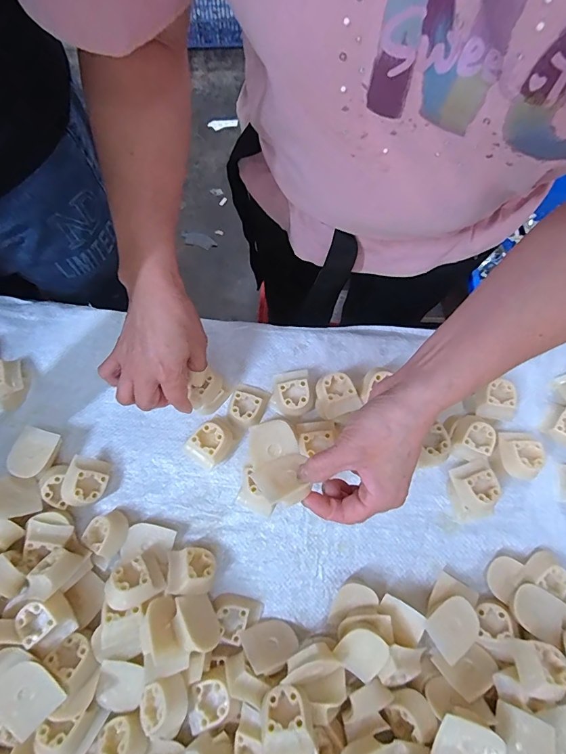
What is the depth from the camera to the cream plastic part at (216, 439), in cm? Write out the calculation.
Opposite edges: (230, 423), (197, 460)
Physical size across the view ≈ 5.1 cm
Size in pixels = √((230 - 197)² + (460 - 423)²) = 50 px
Focal length ≈ 390 px
Distance = focal length × physical size / size in pixels = 390 × 5.1 / 50 = 39.8 cm
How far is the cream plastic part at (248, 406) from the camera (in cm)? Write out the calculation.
Opposite edges: (255, 387), (241, 426)
Physical size across the view ≈ 4.4 cm
Size in pixels = √((255 - 241)² + (426 - 387)²) = 41 px
Distance = focal length × physical size / size in pixels = 390 × 4.4 / 41 = 41.9 cm
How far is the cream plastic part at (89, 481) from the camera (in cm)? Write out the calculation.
Opposite edges: (91, 458), (79, 507)
Physical size across the view ≈ 4.9 cm
Size in pixels = √((91 - 79)² + (507 - 458)²) = 50 px
Distance = focal length × physical size / size in pixels = 390 × 4.9 / 50 = 38.2 cm
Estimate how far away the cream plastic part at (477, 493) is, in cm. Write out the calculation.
Opposite edges: (465, 462), (483, 516)
Physical size across the view ≈ 5.7 cm
Size in pixels = √((483 - 465)² + (516 - 462)²) = 57 px
Distance = focal length × physical size / size in pixels = 390 × 5.7 / 57 = 39.0 cm
